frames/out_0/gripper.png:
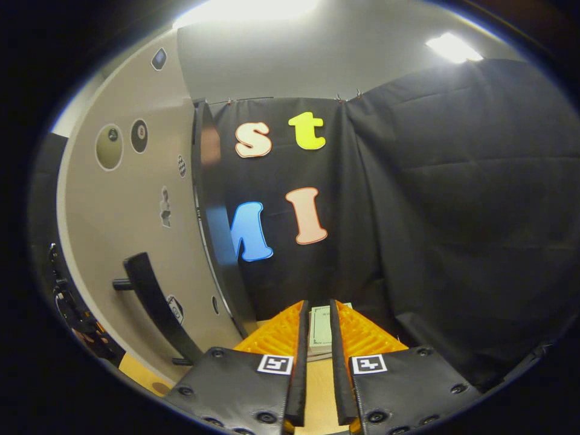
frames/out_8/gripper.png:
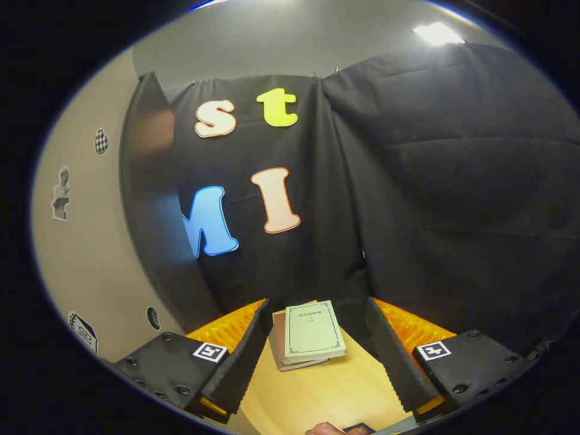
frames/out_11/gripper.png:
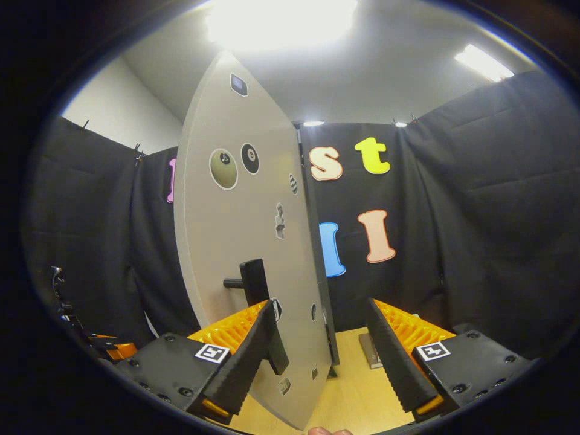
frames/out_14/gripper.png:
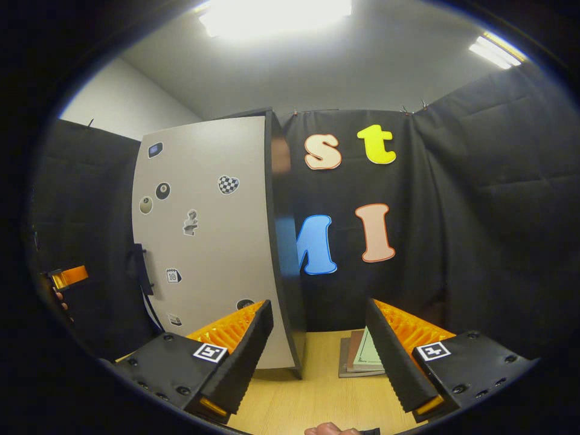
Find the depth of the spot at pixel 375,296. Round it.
78 centimetres
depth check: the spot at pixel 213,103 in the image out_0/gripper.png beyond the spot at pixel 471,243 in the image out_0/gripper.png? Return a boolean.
True
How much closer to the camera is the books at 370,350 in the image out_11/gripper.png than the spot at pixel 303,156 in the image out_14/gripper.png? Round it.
37 centimetres
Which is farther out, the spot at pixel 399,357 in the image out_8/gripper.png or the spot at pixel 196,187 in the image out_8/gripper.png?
The spot at pixel 196,187 in the image out_8/gripper.png
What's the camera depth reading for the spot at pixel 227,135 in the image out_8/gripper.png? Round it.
75 centimetres
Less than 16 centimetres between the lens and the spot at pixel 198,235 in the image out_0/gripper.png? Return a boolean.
False
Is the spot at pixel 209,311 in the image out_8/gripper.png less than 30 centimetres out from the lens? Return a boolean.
False
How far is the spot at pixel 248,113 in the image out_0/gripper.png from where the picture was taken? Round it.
91 centimetres
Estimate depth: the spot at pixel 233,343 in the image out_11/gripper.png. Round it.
8 centimetres
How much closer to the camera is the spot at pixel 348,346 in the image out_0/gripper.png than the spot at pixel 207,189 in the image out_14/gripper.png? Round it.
34 centimetres
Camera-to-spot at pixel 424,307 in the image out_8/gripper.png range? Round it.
56 centimetres
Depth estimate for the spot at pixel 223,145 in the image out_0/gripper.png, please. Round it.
83 centimetres
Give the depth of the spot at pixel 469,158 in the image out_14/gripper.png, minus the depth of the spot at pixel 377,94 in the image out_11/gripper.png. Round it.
-75 centimetres
